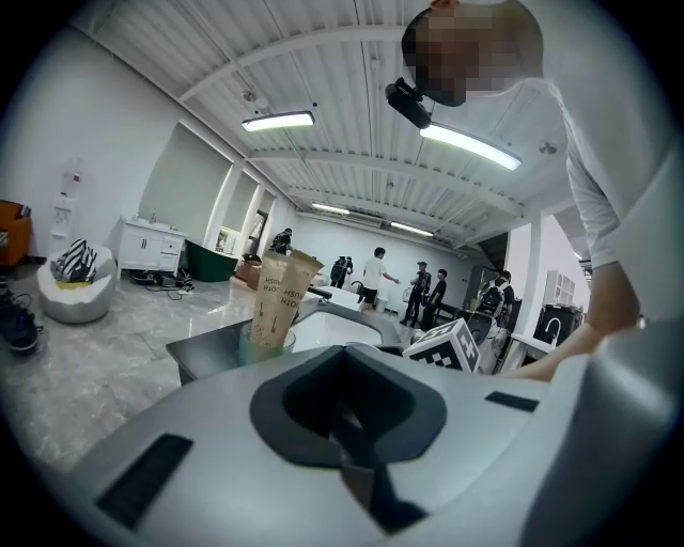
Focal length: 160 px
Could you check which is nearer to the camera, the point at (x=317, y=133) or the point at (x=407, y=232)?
The point at (x=317, y=133).
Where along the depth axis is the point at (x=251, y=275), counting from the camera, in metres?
Roughly 3.19 metres.
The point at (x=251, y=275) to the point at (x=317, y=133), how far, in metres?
Roughly 2.97 metres.
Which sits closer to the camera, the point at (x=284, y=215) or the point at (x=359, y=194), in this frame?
The point at (x=359, y=194).
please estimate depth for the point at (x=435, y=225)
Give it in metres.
Roughly 3.80 metres.
